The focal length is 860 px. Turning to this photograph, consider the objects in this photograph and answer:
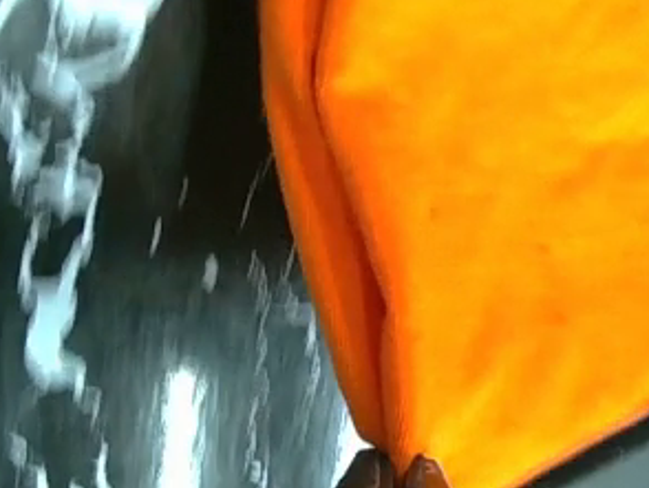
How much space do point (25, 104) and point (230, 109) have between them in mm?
35

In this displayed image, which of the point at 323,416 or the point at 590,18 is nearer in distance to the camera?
the point at 590,18

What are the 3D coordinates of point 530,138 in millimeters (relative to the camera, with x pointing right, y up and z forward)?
(43, 22, 180)

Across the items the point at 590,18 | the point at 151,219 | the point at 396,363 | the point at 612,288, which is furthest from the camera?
the point at 612,288

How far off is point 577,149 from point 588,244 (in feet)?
0.074

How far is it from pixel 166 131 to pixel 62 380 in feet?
0.157

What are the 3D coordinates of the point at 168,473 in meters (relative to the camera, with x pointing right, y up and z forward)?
(-0.033, -0.049, 0.181)

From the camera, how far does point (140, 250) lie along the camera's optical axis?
0.503 ft

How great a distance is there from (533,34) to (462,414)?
0.261ft

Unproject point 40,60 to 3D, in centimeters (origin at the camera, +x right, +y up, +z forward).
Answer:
(-3.9, 2.5, 12.9)

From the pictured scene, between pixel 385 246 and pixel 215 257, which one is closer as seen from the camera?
pixel 385 246

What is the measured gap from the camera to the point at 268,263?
0.173 meters

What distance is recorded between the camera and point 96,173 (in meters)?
0.142

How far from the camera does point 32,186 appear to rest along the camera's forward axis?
0.447 ft

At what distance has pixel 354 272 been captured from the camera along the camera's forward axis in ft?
0.448

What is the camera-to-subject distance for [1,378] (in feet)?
0.482

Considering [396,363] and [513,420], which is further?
[513,420]

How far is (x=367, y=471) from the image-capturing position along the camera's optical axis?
4.88 inches

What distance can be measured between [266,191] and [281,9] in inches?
1.59

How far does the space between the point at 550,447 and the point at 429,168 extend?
0.278 ft

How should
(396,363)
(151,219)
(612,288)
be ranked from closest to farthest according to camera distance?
1. (396,363)
2. (151,219)
3. (612,288)

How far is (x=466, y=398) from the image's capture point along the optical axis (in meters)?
0.184

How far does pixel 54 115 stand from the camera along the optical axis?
134 millimetres
